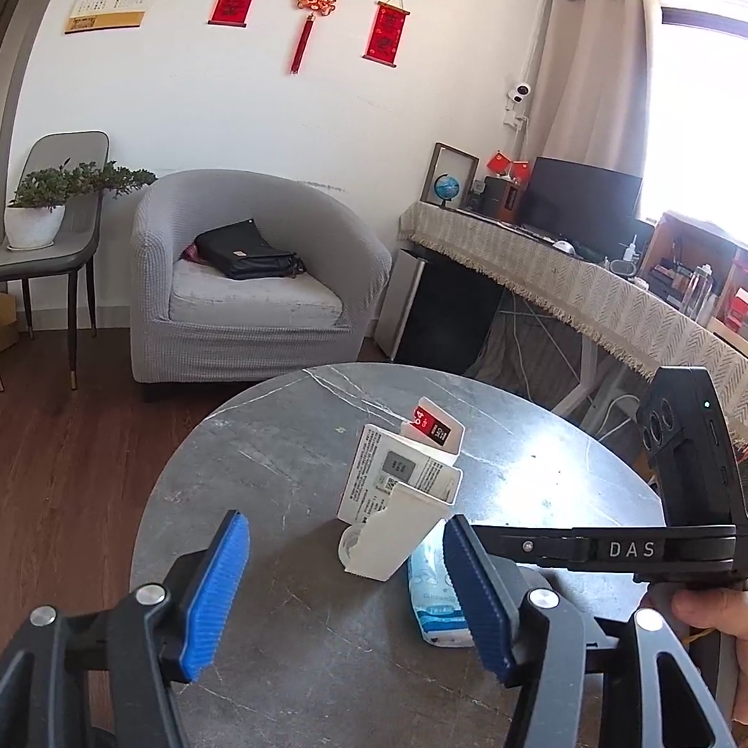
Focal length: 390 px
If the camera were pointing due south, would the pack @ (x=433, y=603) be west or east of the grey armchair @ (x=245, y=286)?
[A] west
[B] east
A
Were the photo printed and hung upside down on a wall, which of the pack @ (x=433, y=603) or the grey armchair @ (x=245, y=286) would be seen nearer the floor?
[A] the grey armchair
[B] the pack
A
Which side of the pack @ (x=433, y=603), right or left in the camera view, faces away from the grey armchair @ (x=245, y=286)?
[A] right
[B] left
A
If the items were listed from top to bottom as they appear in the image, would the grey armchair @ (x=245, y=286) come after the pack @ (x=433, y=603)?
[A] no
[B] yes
A
